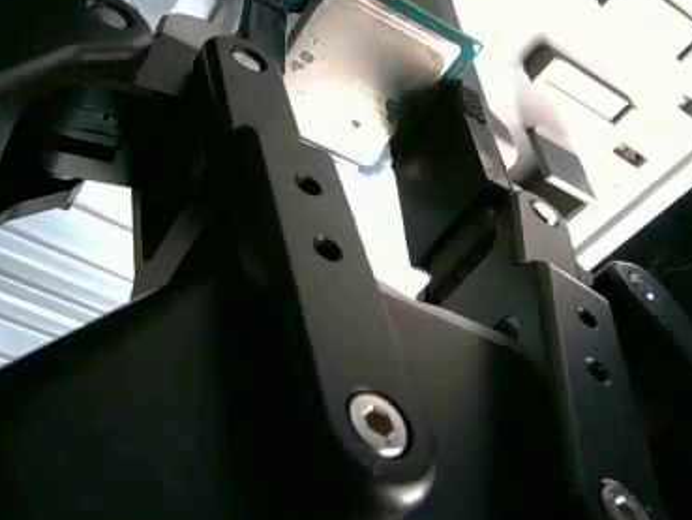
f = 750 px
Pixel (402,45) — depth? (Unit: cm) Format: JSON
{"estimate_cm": 14.3}
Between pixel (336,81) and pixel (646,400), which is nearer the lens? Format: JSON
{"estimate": "pixel (646,400)"}
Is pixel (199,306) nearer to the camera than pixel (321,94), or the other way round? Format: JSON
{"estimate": "pixel (199,306)"}
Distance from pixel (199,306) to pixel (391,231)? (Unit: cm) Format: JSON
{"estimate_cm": 37.6}
